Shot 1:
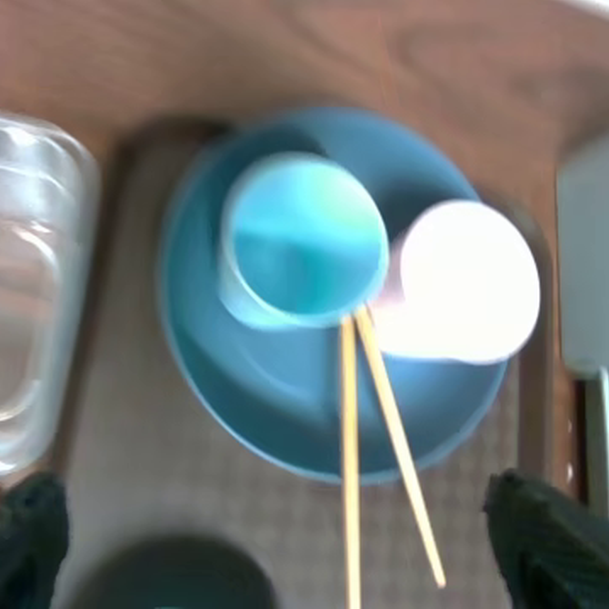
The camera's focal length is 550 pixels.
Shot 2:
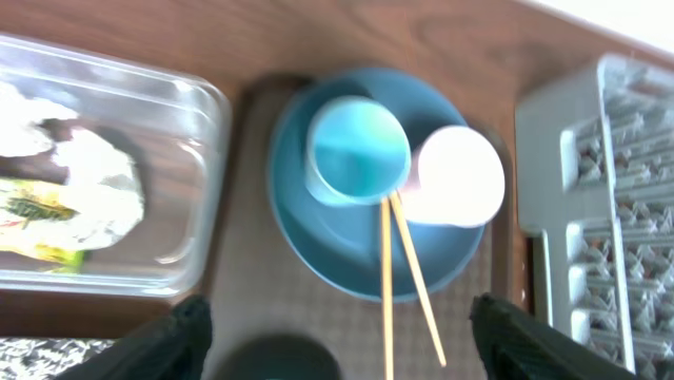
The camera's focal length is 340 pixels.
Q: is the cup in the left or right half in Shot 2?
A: right
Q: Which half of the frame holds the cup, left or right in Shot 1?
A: right
